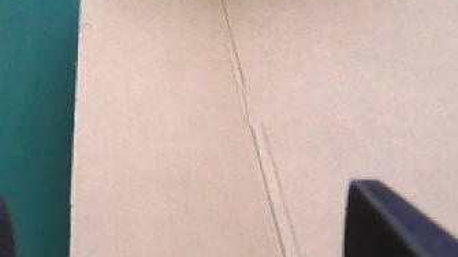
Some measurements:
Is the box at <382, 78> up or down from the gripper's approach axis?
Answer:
It's down in the gripper's frame.
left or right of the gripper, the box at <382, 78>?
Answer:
I'm going with right.
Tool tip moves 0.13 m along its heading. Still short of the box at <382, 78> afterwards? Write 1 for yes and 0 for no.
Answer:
1
